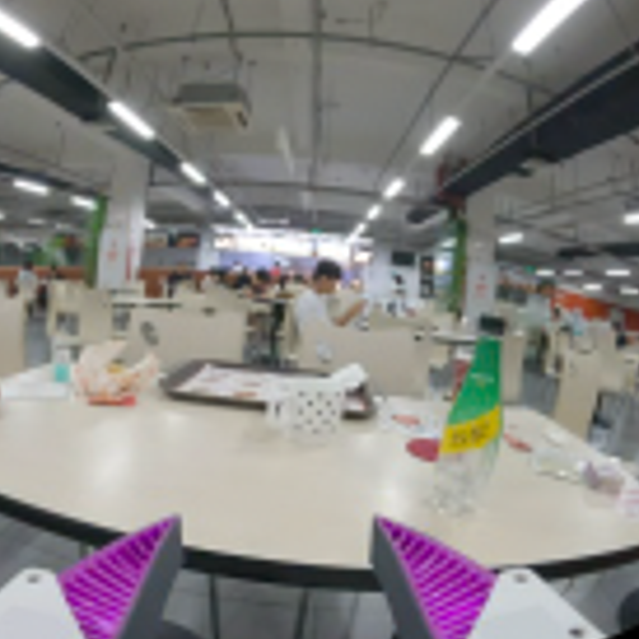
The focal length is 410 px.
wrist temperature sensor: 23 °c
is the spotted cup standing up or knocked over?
the spotted cup is standing upright.
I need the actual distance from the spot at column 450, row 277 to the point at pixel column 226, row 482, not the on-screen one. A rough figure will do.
Roughly 25 ft.
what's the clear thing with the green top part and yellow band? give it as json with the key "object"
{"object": "bottle"}
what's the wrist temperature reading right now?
23 °c
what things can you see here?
there's a table with a tray, a cup, a bottle and some crumpled wrappers, plus chairs, people and ceiling lights in the background.
